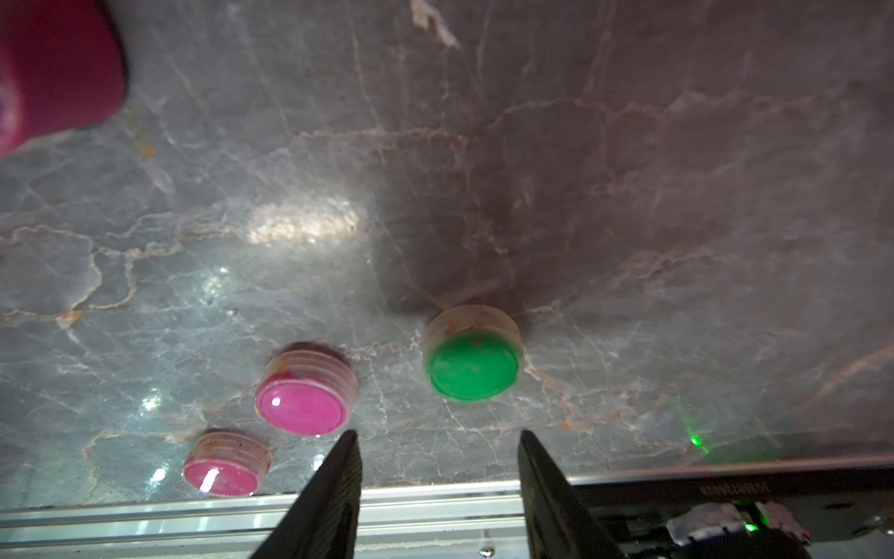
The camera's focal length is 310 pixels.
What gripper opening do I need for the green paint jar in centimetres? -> 3.1 cm
